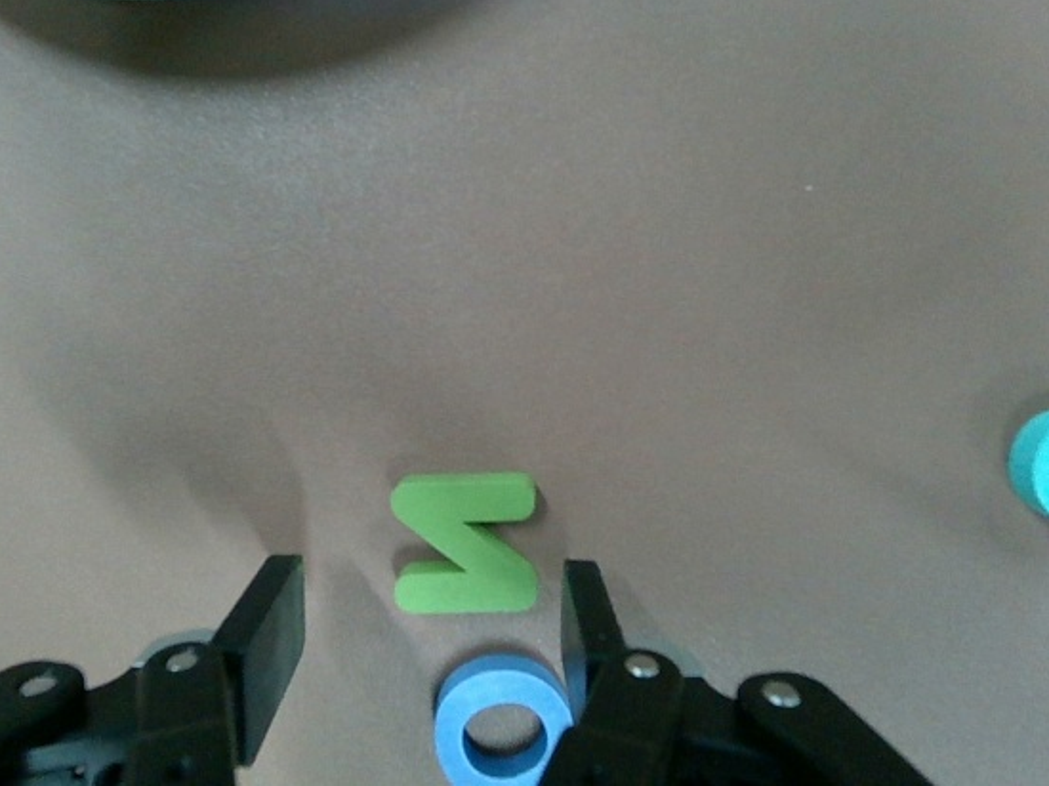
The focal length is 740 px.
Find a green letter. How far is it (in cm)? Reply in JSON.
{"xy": [466, 544], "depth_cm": 16.3}
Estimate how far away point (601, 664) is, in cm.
11.7
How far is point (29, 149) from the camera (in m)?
0.169
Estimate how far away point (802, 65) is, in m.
0.161
